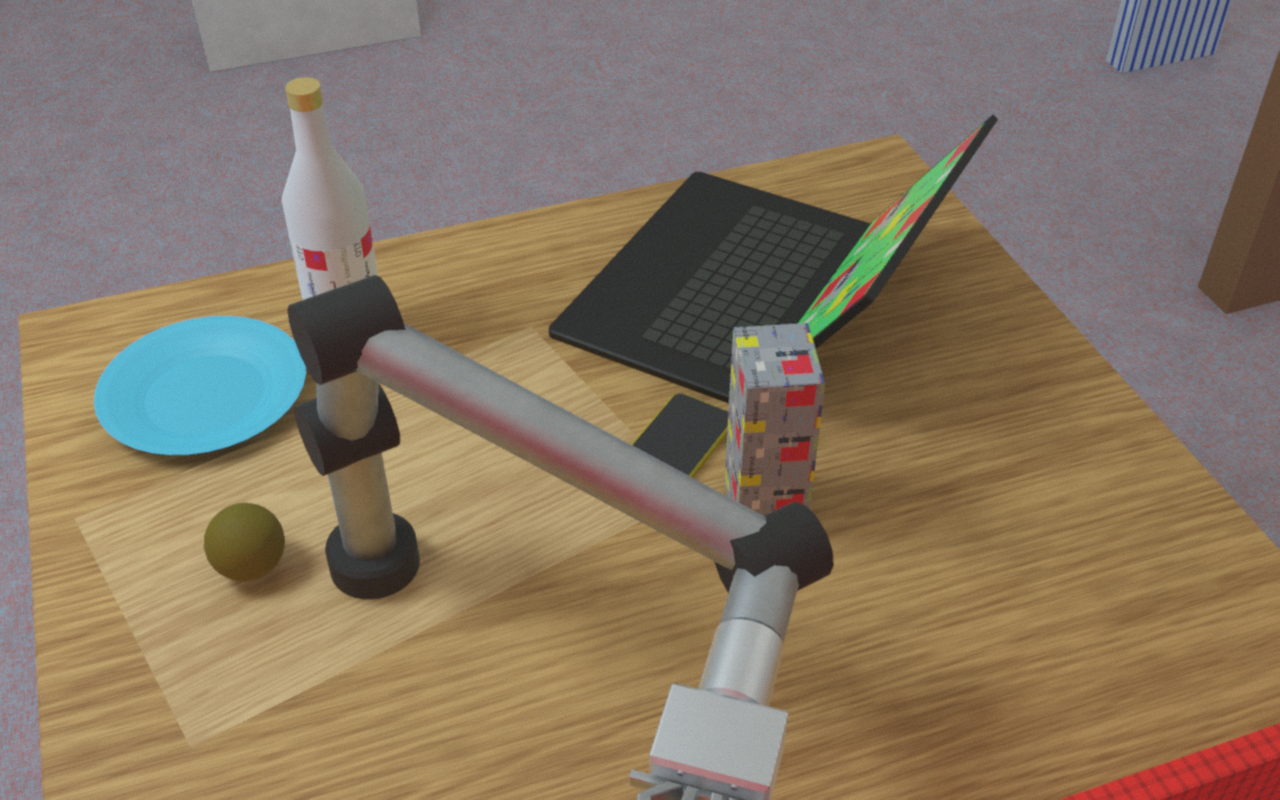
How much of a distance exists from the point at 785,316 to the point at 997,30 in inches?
99.96

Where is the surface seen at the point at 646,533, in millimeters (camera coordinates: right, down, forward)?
(6, 119, 1238)

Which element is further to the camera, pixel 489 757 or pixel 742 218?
pixel 742 218

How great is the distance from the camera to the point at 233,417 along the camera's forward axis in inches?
52.86

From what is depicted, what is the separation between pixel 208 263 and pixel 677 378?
6.091ft

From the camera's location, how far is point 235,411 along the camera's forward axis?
134.9 centimetres

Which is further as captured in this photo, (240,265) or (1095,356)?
(240,265)

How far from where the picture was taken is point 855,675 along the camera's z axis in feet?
3.695

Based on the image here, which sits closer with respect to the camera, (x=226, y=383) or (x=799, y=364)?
(x=799, y=364)

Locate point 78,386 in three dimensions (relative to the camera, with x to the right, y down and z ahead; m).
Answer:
(-0.556, -0.013, 1.381)

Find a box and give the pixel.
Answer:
(773, 416)

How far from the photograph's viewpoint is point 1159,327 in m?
2.789

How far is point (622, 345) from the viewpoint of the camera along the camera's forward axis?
1.407 m

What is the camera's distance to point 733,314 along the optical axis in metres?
1.442

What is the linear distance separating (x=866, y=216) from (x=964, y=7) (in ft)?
7.963

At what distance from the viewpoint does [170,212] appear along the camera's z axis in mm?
3082

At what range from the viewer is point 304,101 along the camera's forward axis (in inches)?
47.77

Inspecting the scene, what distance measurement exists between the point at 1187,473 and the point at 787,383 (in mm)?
440

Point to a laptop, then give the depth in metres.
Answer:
(743, 273), 1.492 metres
